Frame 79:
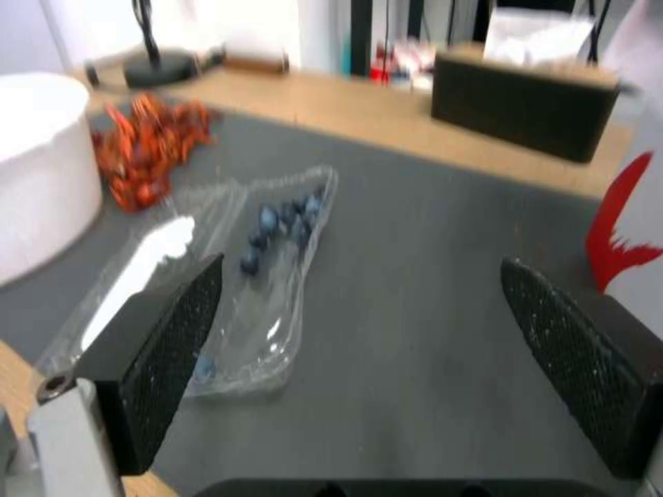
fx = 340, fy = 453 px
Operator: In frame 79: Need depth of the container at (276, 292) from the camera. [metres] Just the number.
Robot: 0.300
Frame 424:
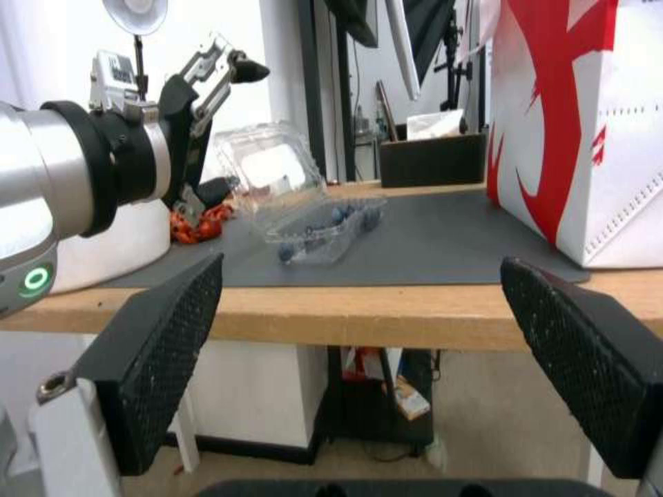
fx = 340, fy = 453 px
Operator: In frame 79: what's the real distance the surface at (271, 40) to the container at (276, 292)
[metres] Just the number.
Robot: 0.531
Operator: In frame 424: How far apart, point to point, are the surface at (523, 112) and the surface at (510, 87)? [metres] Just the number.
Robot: 0.041
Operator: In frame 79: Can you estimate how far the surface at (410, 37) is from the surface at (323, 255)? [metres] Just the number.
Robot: 1.087
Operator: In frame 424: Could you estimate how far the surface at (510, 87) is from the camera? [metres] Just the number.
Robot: 0.389
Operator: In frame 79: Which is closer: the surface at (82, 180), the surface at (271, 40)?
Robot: surface at (82, 180)
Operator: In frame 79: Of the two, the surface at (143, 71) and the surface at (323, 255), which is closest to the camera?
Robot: surface at (323, 255)
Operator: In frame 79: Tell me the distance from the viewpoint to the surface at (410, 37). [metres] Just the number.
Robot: 1.197
